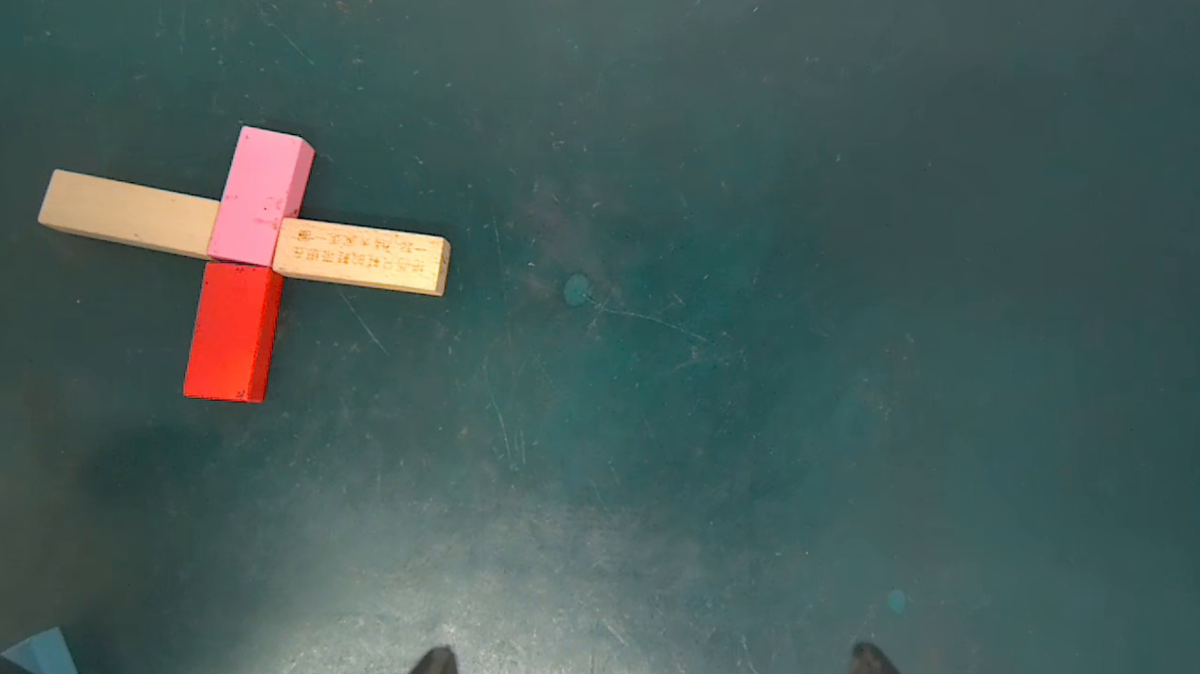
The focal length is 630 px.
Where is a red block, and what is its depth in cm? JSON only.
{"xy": [238, 302], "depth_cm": 29.6}
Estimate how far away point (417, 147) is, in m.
0.329
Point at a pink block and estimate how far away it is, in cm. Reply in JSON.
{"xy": [269, 173], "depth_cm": 30.6}
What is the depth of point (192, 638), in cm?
28.5
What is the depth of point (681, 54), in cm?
35.0
